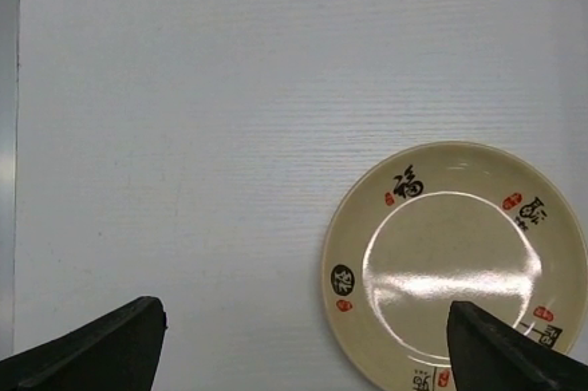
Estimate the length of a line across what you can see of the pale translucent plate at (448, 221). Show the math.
Physical size ≈ 15.0 cm
Edge pixels: (334, 331), (568, 207)
Apparent size = √((568 - 334)² + (331 - 207)²) = 265 px
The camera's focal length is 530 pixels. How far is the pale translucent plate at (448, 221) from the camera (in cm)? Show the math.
Depth = focal length × physical size / apparent size = 530 × 15.0 / 265 = 30.0 cm
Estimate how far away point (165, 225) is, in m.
0.32
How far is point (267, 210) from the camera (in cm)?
31.5
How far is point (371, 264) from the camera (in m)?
0.31
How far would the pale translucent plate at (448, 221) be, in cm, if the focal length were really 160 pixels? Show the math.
Depth = focal length × physical size / apparent size = 160 × 15.0 / 265 = 9.1 cm
